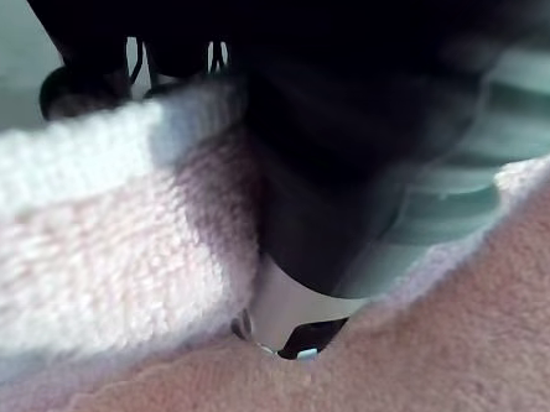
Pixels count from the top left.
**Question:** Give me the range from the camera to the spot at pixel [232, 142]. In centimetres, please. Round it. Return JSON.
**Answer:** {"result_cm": 8}

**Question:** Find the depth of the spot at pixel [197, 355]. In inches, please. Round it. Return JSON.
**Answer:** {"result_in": 5}

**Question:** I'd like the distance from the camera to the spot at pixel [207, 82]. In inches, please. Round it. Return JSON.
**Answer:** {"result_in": 3}

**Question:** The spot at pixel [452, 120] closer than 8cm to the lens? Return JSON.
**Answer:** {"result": true}

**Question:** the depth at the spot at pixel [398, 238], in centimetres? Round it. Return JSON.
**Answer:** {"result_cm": 7}

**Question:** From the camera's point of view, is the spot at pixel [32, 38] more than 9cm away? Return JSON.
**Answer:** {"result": true}

